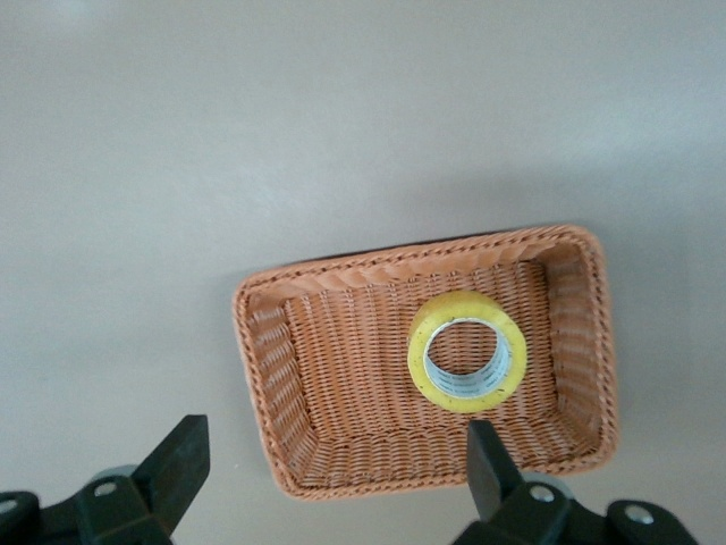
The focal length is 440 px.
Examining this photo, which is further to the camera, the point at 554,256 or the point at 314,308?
the point at 314,308

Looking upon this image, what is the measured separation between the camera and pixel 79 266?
48.7cm

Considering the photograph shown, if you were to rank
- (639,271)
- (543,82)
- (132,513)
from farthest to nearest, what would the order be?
1. (639,271)
2. (543,82)
3. (132,513)

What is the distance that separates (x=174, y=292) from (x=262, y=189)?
0.153m

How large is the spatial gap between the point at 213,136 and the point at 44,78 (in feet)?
0.608

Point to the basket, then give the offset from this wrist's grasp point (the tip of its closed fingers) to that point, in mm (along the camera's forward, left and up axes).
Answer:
(272, 363), offset (289, 86, -27)

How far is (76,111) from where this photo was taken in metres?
0.456

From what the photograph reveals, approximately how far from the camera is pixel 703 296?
45.4 cm

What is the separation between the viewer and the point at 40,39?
0.445 meters

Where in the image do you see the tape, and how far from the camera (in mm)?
(467, 351), 477 mm

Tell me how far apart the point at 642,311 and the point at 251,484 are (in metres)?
0.483

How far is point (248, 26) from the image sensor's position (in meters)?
0.431

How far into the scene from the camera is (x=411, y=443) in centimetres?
48.3

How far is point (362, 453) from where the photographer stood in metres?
0.484

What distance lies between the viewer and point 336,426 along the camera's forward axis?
49.8cm

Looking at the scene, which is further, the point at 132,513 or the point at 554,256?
the point at 554,256

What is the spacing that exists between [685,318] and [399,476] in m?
0.343

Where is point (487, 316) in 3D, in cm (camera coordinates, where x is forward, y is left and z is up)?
(41.0, -11.3, -3.6)

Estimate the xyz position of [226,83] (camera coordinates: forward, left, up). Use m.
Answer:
(0.442, 0.142, 0.196)
